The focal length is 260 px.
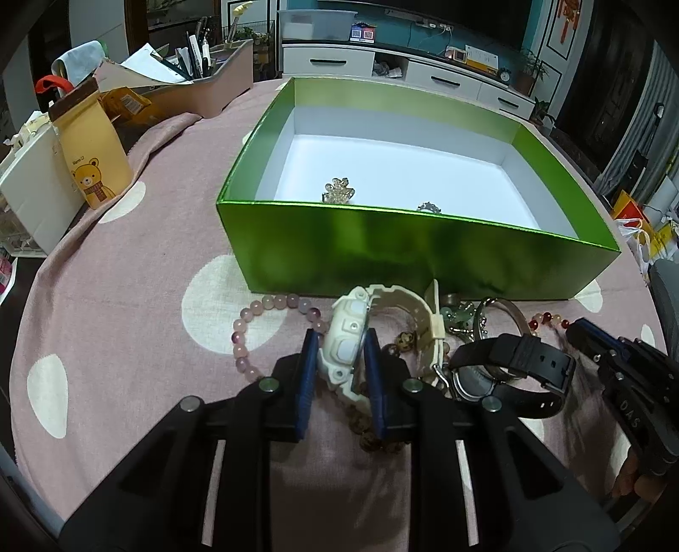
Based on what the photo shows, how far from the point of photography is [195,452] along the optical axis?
5.0cm

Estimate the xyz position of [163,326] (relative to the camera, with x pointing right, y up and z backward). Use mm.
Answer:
(-111, -36, -135)

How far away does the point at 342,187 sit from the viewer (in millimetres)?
192

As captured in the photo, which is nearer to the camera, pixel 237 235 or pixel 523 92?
pixel 237 235

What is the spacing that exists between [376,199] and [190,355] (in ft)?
0.587

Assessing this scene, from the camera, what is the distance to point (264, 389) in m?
0.075

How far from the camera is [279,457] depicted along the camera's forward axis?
10.4cm

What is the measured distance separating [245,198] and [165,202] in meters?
0.131

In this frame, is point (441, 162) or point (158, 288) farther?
point (441, 162)

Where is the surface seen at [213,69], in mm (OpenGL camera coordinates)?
(-190, 302, -272)

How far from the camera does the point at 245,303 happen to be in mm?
151

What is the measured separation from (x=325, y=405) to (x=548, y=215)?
0.878ft

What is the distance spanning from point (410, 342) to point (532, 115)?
2700 mm

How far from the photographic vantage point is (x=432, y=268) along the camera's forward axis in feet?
0.426

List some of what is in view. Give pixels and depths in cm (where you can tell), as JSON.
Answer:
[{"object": "brown bead bracelet", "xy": [374, 442]}, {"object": "gold brooch", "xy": [338, 191], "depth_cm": 19.4}, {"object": "pale pink bead bracelet", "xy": [255, 323]}, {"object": "ring", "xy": [429, 207]}, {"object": "white case", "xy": [34, 187]}, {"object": "pen tray", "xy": [212, 85], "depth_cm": 26.5}]

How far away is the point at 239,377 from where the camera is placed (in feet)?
0.411

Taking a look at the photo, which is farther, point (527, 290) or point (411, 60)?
point (411, 60)

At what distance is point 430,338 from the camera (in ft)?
0.396
